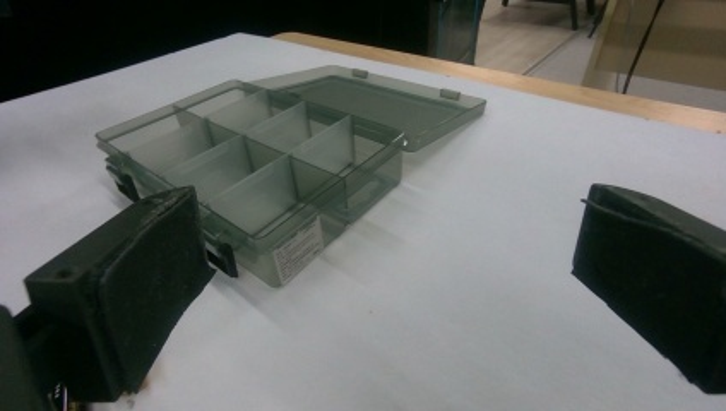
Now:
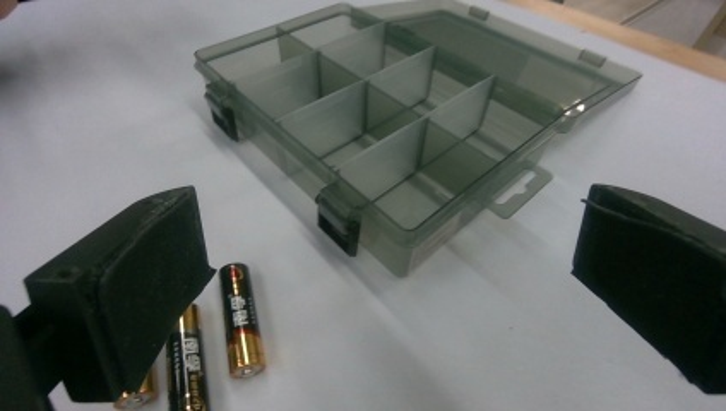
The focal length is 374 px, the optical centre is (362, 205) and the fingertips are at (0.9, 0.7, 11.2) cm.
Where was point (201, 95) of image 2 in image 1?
[104, 168]
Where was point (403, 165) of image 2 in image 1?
[280, 197]
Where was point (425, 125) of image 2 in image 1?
[290, 161]
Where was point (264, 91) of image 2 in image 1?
[158, 156]
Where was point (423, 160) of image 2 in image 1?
[300, 191]
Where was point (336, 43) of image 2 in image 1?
[221, 110]
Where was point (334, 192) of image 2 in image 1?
[207, 223]
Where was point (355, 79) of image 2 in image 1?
[234, 135]
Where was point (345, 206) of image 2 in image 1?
[215, 233]
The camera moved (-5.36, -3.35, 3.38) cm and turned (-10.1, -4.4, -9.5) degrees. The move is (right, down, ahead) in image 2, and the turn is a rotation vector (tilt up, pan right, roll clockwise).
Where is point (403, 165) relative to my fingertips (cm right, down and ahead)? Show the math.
In image 1: (280, 197)
Lens distortion: small
Corrected for the turn = (280, 197) rotated by (10.1, 4.4, 9.5) degrees = (316, 120)
Parallax in x = 316 - 403 = -87 px
Pixels from centre = 316 - 362 = -46 px
Depth = (focal length * move right - pixels from centre * move ahead) / parallax = (374 * (-5.36) - (-46) * 3.38) / (-87) = (-2004.64 - (-155.48)) / (-87) = -1849.16 / (-87) = 21.3 cm
Right of the camera = (x - centre x) * depth / focal length = (403 - 362) * 21.3 / 374 = 2.3 cm
Down from the camera = (y - centre y) * depth / focal length = (165 - 205) * 21.3 / 374 = -2.3 cm
From the fingertips = (right, down, depth) - fingertips = (2.3, -2.3, 21.3) - (0.9, 0.7, 11.2) = (1.4, -3.0, 10.1) cm
Between the fingers? no
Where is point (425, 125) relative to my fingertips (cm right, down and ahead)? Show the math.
In image 1: (290, 161)
Lens distortion: small
Corrected for the turn = (290, 161) rotated by (10.1, 4.4, 9.5) degrees = (331, 84)
Parallax in x = 331 - 425 = -94 px
Pixels from centre = 331 - 362 = -31 px
Depth = (focal length * move right - pixels from centre * move ahead) / parallax = (374 * (-5.36) - (-31) * 3.38) / (-94) = (-2004.64 - (-104.78)) / (-94) = -1899.86 / (-94) = 20.2 cm
Right of the camera = (x - centre x) * depth / focal length = (425 - 362) * 20.2 / 374 = 3.4 cm
Down from the camera = (y - centre y) * depth / focal length = (125 - 205) * 20.2 / 374 = -4.3 cm
From the fingertips = (right, down, depth) - fingertips = (3.4, -4.3, 20.2) - (0.9, 0.7, 11.2) = (2.5, -5.0, 9.0) cm
Between the fingers? no
